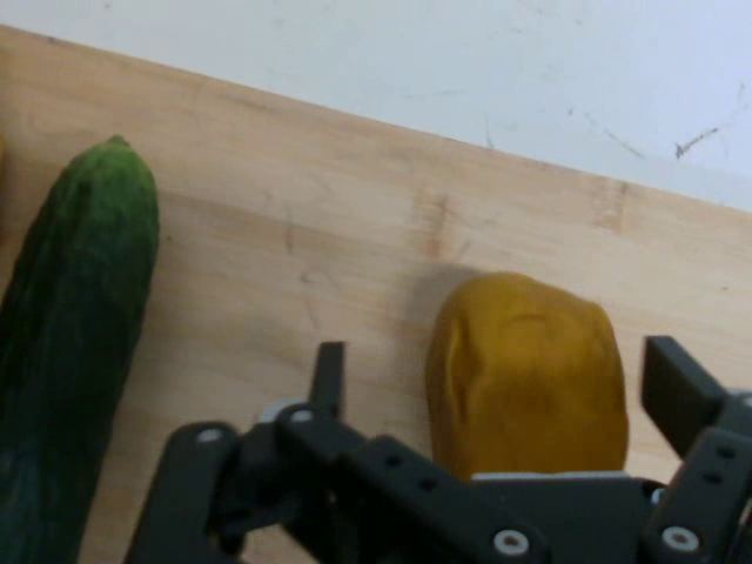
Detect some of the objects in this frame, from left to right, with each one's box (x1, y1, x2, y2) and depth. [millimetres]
1. wooden cutting board: [0, 27, 752, 564]; 246 mm
2. green cucumber: [0, 136, 159, 564]; 201 mm
3. yellow potato: [425, 273, 629, 479]; 208 mm

